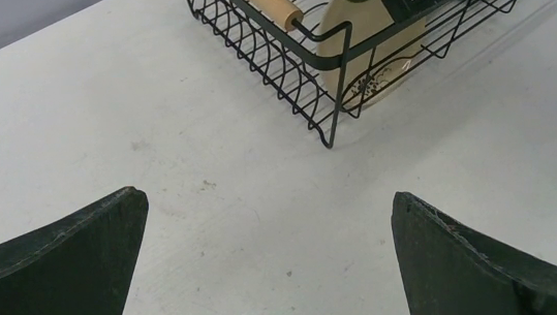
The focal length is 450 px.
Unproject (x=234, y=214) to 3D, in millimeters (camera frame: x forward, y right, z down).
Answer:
(455, -45, 57)

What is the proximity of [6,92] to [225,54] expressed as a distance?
0.28 metres

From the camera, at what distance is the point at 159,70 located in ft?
1.84

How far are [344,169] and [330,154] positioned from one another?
0.079 feet

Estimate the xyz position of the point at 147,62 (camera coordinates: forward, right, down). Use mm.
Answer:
(568, -167, -121)

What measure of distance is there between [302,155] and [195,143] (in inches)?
4.73

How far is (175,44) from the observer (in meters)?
0.58

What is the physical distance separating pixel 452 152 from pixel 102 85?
42.0cm

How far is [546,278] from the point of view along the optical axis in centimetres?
7.5

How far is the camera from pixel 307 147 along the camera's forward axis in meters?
0.49

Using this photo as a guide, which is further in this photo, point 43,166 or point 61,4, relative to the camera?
point 61,4

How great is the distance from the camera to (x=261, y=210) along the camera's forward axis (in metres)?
0.46

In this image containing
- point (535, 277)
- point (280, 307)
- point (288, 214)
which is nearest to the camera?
point (535, 277)

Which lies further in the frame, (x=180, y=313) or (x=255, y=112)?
(x=255, y=112)

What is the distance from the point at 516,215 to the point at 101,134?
452 mm

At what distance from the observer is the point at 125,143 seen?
0.51 m

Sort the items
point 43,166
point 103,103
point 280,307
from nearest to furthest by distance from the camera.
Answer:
point 280,307 < point 43,166 < point 103,103

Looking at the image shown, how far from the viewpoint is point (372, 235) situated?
0.43 metres

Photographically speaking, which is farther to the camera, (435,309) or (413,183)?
(413,183)

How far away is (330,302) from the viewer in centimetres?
40.4

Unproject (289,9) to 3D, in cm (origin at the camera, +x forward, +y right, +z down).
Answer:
(31.4, 0.8, -10.5)

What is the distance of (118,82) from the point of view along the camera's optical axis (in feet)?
1.82

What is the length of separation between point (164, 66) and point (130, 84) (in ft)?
0.15
